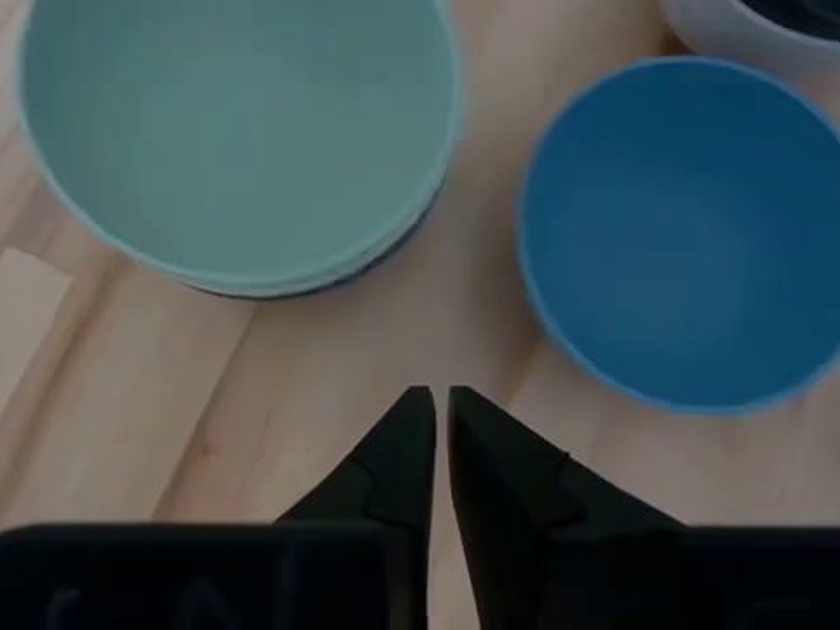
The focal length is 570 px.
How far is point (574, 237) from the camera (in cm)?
29.0
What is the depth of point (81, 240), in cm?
30.0
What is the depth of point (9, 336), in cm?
29.3
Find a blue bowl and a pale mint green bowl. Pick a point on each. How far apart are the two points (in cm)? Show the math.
Blue bowl: at (699, 226), depth: about 29.1 cm
Pale mint green bowl: at (240, 123), depth: about 24.1 cm
Gap across the image: about 22.6 cm
Depth gap = 29.1 - 24.1 = 5.0 cm
Total distance = sqrt(gap across the image^2 + depth gap^2) = sqrt(22.6^2 + 5.0^2) = 23.1 cm
